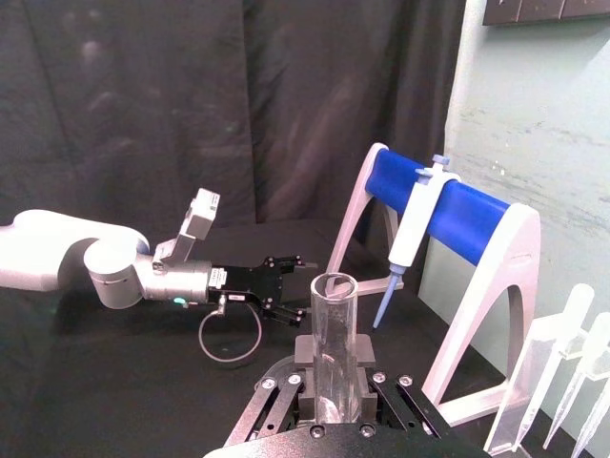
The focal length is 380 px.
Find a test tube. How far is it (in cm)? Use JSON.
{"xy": [334, 310], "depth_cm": 13.1}
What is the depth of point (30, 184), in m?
0.764
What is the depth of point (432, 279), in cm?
112.1
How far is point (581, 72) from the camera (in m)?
0.643
